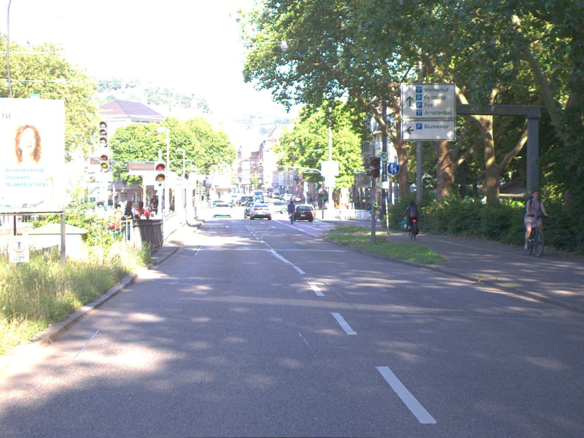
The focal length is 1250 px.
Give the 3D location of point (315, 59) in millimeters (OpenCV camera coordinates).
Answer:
(1186, -7851, 61851)

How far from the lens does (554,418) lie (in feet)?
30.1

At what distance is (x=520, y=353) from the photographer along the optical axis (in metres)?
13.1

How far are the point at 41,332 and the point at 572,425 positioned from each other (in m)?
6.48

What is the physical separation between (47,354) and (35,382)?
184cm

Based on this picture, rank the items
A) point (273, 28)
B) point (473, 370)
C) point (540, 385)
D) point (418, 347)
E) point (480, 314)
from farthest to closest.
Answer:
point (273, 28) > point (480, 314) > point (418, 347) > point (473, 370) > point (540, 385)

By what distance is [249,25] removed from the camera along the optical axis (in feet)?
240

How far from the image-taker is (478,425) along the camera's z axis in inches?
342

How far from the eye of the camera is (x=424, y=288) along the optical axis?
22645 mm

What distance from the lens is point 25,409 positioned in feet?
30.8

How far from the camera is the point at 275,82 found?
62732 millimetres

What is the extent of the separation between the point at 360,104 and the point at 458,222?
16829mm

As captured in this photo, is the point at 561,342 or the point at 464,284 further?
the point at 464,284

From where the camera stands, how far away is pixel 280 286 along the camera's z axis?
22602 mm

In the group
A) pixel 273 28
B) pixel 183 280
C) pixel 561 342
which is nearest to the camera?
pixel 561 342

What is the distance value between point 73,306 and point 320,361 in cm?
496

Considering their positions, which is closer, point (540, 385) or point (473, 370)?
point (540, 385)

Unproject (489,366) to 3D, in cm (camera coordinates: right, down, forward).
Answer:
(188, 139, 1192)

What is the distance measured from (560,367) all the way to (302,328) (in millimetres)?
4191

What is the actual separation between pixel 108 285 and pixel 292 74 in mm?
44867

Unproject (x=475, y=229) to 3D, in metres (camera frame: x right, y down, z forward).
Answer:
(7.51, 0.43, 51.40)

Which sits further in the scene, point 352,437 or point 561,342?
point 561,342

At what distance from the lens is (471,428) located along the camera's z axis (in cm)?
858
